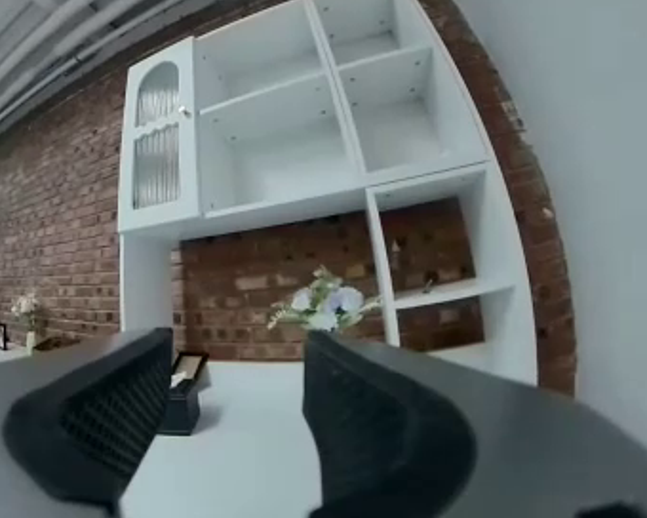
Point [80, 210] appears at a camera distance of 109.5 cm.
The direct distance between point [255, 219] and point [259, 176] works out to 21.4 cm.
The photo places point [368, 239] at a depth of 92.1 cm.
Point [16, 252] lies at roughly 117.4 cm from the camera.
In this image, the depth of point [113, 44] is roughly 109.3 cm.
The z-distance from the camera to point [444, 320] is 87.5 cm.
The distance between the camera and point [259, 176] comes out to 90.6 cm.
